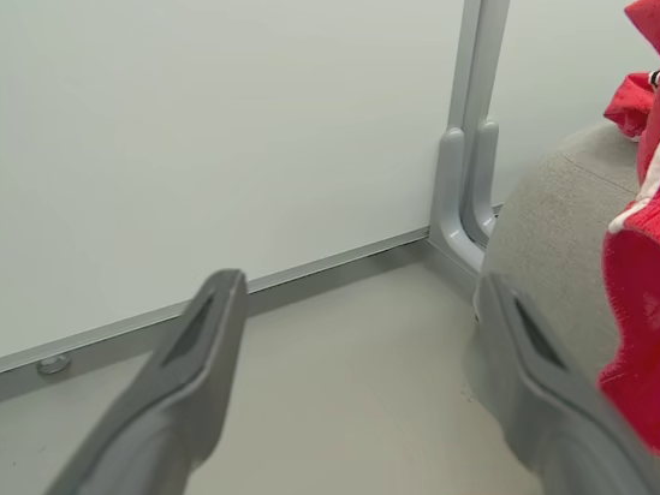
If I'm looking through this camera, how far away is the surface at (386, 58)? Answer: about 66.9 cm
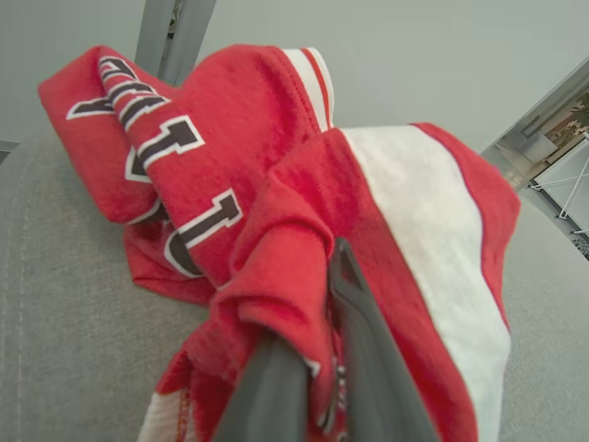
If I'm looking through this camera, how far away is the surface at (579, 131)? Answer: about 267.6 cm
